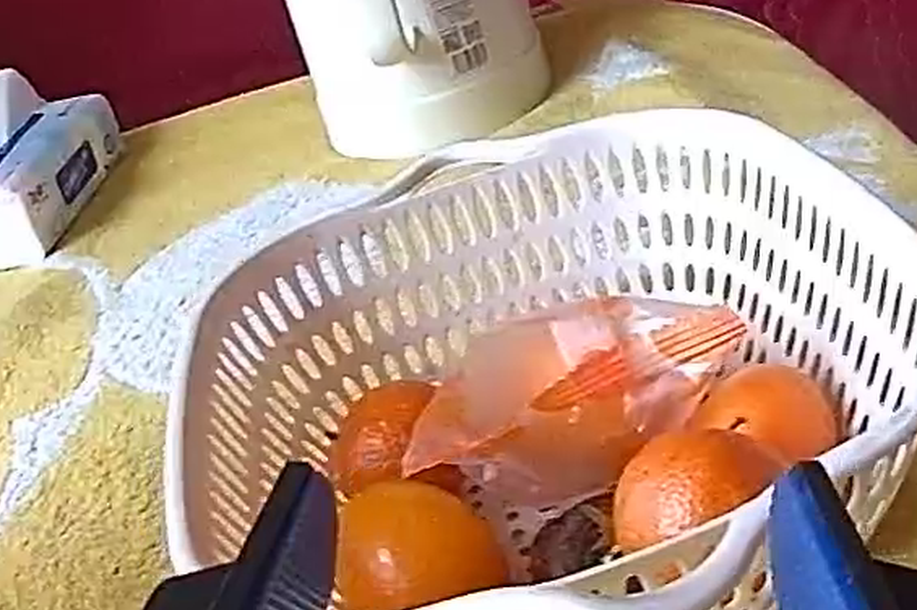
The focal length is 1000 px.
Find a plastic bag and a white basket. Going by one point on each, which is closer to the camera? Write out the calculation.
Plastic bag: pixel (551, 399), depth: about 21.6 cm
White basket: pixel (650, 201), depth: about 29.7 cm
Compare the depths: 21.6 < 29.7
Closer to the camera: plastic bag
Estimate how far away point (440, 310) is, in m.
0.296
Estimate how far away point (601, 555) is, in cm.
21.2
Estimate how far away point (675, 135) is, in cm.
28.9
